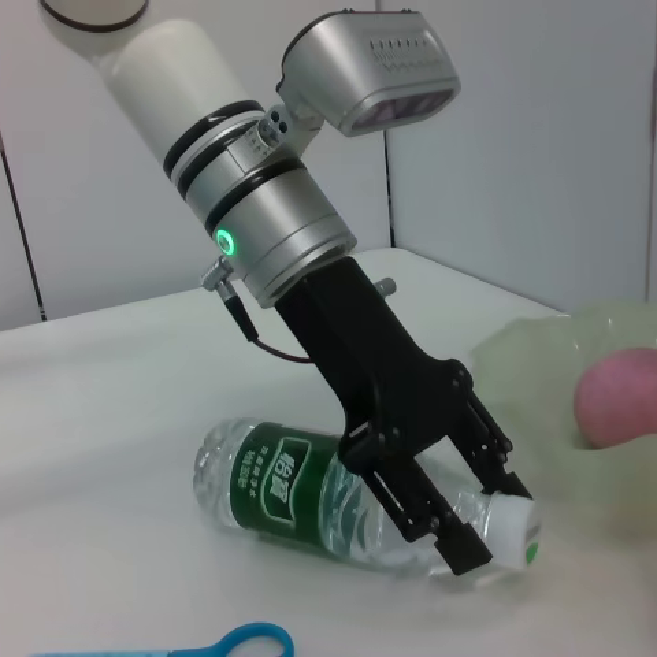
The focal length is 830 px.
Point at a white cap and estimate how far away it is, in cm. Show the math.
Pixel: (513, 516)
Edges: (507, 566), (518, 498)
Apparent span = √((518 − 507)² + (566 − 498)²) = 69 px
Physical span ≈ 3.1 cm
Depth = focal length × physical span ÷ apparent span = 830 × 3.1 ÷ 69 = 37.3 cm
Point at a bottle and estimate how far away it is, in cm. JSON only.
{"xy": [267, 478], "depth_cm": 41.9}
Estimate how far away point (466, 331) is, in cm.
71.3
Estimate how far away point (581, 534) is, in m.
0.431
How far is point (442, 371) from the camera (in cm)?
36.5
